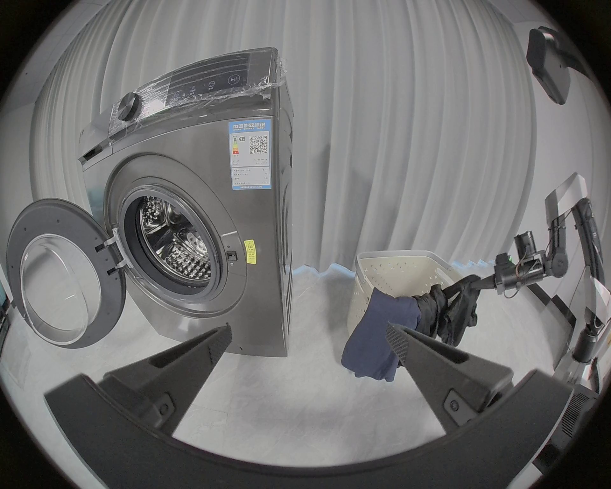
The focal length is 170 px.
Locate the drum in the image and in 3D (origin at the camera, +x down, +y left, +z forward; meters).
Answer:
[172, 238], at (-0.022, 0.590, 0.616)

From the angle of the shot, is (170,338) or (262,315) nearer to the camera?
(262,315)

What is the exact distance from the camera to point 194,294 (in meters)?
0.393

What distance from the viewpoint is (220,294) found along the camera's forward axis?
38.9cm

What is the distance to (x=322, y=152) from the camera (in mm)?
737

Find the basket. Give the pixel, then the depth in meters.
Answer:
[395,274], 0.639 meters

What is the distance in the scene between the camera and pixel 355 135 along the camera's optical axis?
2.365 ft

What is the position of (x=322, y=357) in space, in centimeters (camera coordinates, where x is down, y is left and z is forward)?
(44.6, -7.1, 56.9)

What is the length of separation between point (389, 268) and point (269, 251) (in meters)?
0.519

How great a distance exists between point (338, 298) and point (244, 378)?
585 mm

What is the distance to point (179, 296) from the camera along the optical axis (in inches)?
15.69

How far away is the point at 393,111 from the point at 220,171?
88.5cm

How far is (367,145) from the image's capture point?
70.8cm

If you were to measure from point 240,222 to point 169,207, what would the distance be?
0.569 metres

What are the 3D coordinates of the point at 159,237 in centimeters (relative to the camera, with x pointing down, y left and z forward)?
(-2.6, 57.2, 52.3)

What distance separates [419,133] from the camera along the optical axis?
2.091ft

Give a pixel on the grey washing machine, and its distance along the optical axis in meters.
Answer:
(204, 191), 0.266 meters

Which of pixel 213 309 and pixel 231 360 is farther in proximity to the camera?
pixel 231 360

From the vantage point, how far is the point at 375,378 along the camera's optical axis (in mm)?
381
